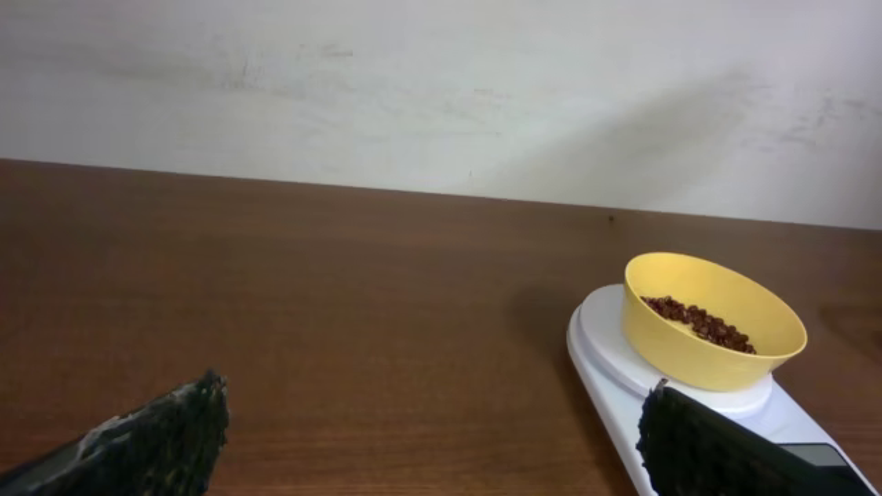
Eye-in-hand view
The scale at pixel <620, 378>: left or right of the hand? right
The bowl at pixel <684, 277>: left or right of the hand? right
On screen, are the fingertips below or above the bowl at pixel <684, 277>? below
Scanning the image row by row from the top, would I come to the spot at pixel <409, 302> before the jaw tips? yes
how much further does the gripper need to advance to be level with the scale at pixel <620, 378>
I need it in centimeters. roughly 17.0 cm
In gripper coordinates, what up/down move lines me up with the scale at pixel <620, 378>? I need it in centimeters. 14.6 cm down
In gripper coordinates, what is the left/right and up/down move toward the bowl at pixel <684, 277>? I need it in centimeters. 20.0 cm right / 11.1 cm down
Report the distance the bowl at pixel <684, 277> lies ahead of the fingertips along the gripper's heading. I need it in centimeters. roughly 24.9 cm
